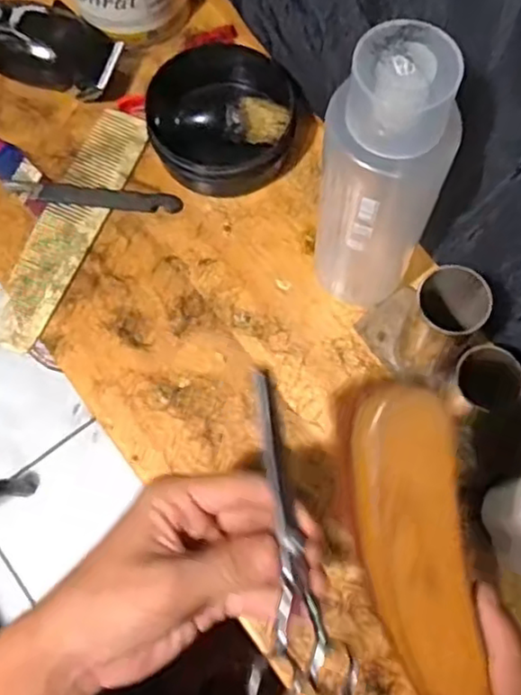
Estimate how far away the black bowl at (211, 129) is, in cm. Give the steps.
Opposite edges: (220, 43), (220, 197)
True span ≈ 10.9 cm
Span in pixels = 197 − 43 = 154 px
Focal length ≈ 650 px
Depth = focal length × true span ÷ span in pixels = 650 × 10.9 ÷ 154 = 46.0 cm
